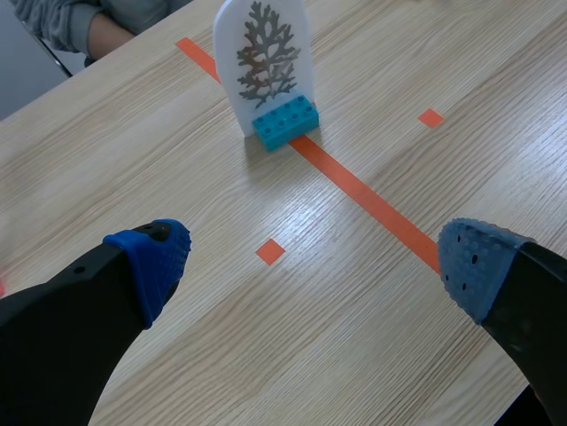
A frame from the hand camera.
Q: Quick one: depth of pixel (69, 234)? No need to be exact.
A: 36 centimetres
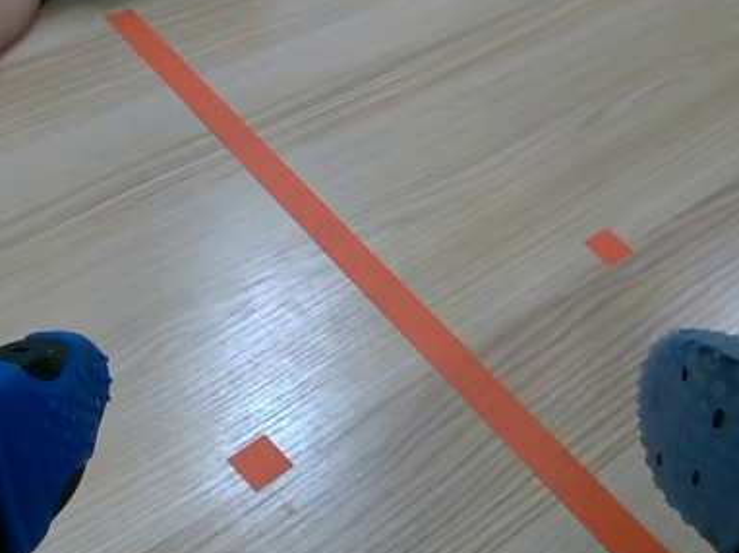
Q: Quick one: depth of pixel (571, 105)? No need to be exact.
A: 48 centimetres
